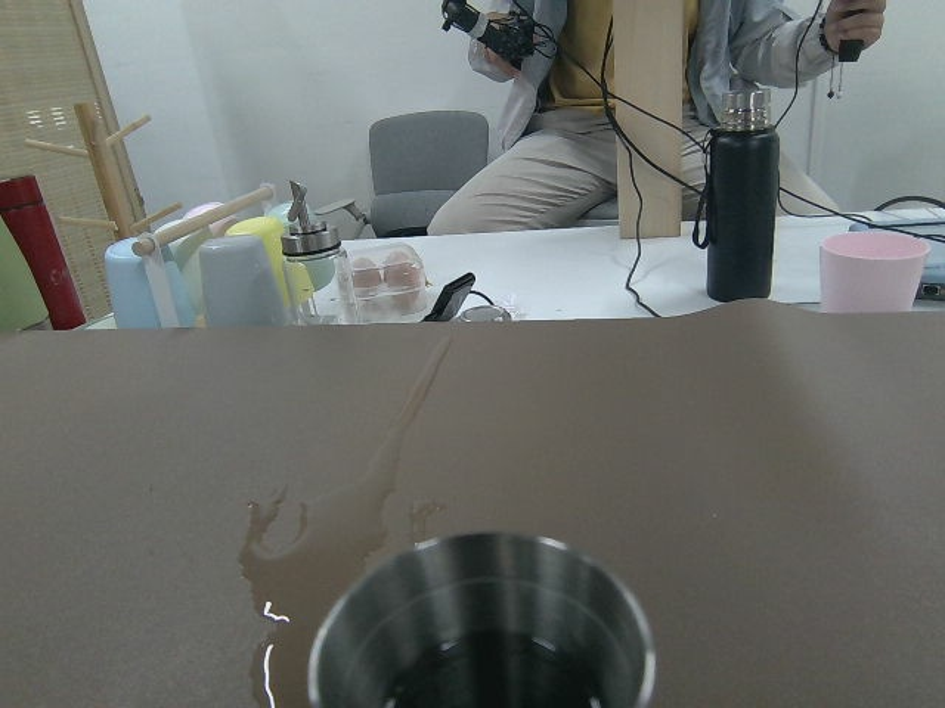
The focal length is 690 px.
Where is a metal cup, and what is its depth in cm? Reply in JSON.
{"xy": [477, 620], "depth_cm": 11.5}
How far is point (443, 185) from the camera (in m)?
2.28
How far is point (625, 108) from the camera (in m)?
0.99
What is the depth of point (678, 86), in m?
0.98
